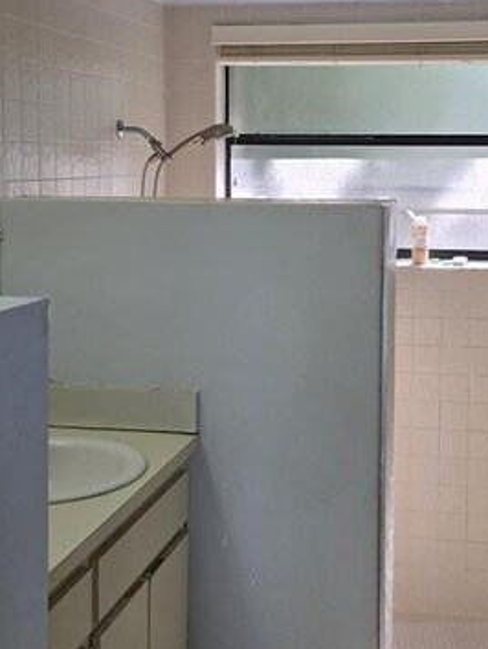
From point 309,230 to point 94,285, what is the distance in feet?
2.05

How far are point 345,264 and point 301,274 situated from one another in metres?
0.12

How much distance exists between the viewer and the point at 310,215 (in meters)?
2.13

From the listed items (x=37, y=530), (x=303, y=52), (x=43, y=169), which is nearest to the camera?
(x=37, y=530)

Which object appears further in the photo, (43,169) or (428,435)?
(428,435)

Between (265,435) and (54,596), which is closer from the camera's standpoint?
(54,596)

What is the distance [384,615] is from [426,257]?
1478 mm

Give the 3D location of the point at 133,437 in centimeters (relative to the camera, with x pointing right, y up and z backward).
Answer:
(-28, -29, -233)

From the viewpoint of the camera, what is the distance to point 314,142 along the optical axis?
3438 millimetres

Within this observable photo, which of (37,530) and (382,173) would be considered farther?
(382,173)

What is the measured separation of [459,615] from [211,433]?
1699mm

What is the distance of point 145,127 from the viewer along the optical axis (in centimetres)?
333

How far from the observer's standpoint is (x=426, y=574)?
344cm

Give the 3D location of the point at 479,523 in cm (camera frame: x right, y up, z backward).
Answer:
(94, -78, -335)

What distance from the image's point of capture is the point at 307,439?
2.24m

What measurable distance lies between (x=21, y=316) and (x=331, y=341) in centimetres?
129

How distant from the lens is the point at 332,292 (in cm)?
215

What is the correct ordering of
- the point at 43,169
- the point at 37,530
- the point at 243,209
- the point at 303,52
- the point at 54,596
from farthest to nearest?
the point at 303,52
the point at 43,169
the point at 243,209
the point at 54,596
the point at 37,530

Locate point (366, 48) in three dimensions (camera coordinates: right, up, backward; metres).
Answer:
(0.48, 1.09, -3.19)

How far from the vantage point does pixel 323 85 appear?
11.1 ft

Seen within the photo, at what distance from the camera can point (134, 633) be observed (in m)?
2.02

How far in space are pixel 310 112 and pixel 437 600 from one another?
205 cm

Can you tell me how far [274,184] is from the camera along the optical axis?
138 inches
